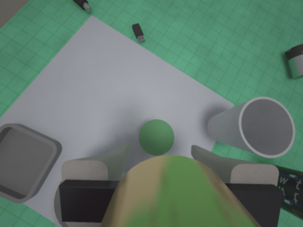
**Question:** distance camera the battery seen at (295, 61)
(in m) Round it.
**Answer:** Estimated at 0.24 m.

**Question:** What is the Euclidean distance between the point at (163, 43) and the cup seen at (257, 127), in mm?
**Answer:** They're about 220 mm apart.

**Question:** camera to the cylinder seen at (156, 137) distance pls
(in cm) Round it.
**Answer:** About 18 cm from the camera.

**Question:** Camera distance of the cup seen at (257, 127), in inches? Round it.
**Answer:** Depth: 7 in.

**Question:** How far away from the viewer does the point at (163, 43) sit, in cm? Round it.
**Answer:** About 24 cm.

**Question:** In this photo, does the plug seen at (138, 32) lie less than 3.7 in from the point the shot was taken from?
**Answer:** no

